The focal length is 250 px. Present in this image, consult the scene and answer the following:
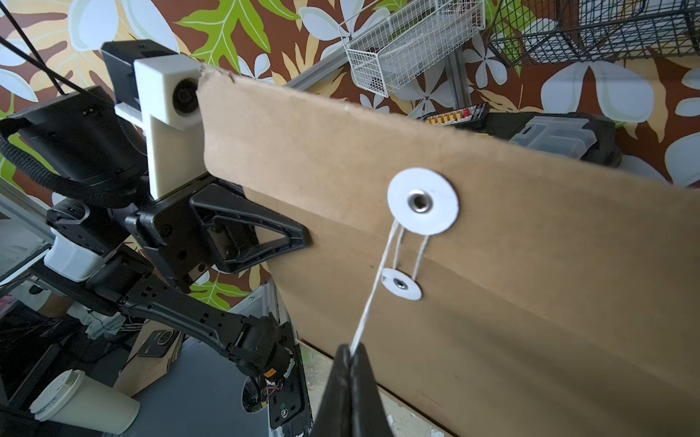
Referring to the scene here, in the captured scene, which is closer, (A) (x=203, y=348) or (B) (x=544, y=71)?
(B) (x=544, y=71)

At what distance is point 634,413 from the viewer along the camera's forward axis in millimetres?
109

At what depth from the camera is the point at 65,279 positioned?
0.356 m

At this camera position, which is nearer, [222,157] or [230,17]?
[222,157]

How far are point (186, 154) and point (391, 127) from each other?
0.497 feet

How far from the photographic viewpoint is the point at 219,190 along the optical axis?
0.170 metres

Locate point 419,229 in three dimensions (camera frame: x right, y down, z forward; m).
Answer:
(0.030, 0.005, 0.106)

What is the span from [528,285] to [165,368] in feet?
2.989

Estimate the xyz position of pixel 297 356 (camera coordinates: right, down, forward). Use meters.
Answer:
(-0.114, 0.287, 0.544)

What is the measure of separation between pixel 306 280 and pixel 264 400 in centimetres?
44.5

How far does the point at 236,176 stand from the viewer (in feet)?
0.454

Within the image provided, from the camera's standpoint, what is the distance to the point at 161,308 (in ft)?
1.374

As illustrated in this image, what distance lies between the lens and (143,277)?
0.436 m

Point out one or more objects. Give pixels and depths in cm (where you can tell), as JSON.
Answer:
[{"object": "brown paper file bag", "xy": [530, 265], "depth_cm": 8.9}, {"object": "round white buttons", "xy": [422, 200], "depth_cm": 9.9}, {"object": "thin white string", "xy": [366, 312]}]

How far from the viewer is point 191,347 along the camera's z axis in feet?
2.381

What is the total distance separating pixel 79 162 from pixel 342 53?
1.790 feet

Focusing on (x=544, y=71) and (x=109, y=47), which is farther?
(x=544, y=71)

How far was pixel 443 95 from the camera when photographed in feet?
2.441
